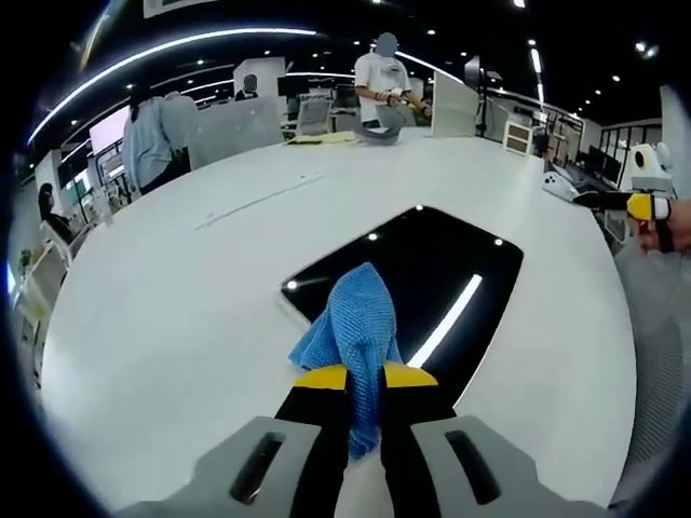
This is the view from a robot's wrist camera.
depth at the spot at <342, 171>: 0.453 meters.
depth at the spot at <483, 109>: 1.449 meters.
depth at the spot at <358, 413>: 0.085 meters.
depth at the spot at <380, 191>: 0.358 meters.
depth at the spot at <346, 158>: 0.555 meters.
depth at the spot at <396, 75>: 1.280 meters.
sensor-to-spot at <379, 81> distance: 1.244 meters.
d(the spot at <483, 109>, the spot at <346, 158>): 1.811 meters.
